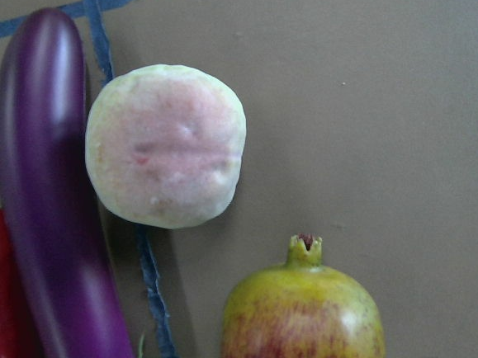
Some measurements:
(1) To put the red-blushed fruit near (300, 308) on the opposite side of the pale fuzzy fruit near (166, 130) in the camera's view, should it be moved left or right?
Solution: left
(2) In this photo, which way should my eyes move to go from the pale fuzzy fruit near (166, 130) to the red-blushed fruit near (300, 308), left or right?
Solution: right
